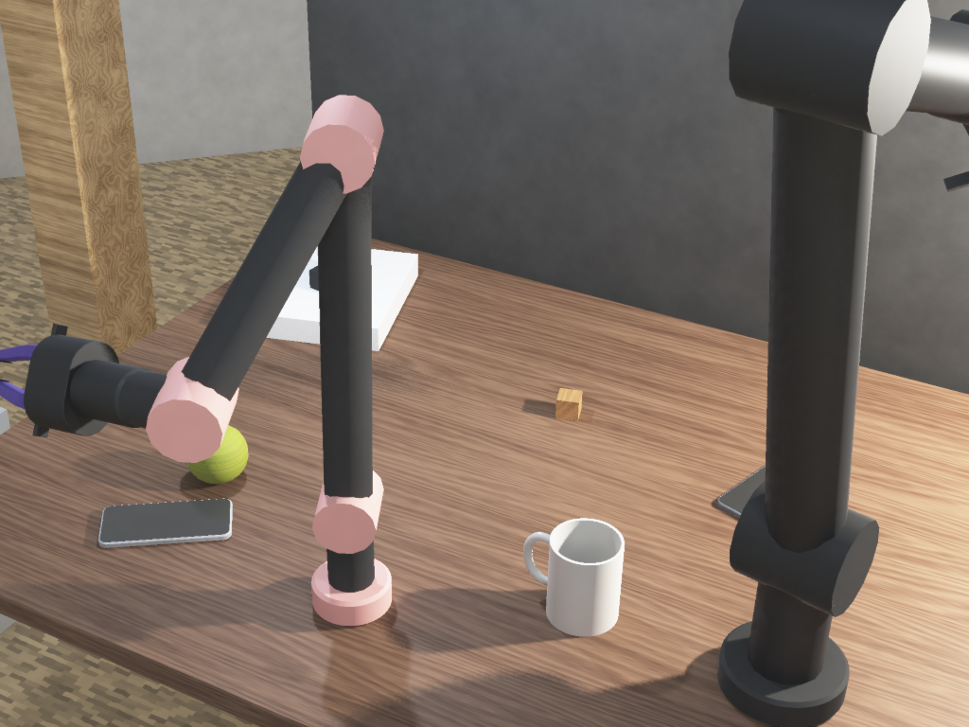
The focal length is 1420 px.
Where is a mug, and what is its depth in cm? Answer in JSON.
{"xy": [579, 585], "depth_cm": 149.7}
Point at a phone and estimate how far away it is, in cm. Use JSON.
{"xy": [166, 523], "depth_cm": 167.6}
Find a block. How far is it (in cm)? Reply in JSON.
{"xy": [569, 404], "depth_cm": 187.9}
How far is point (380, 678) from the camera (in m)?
1.474
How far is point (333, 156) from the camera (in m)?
1.259
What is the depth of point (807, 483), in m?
1.271
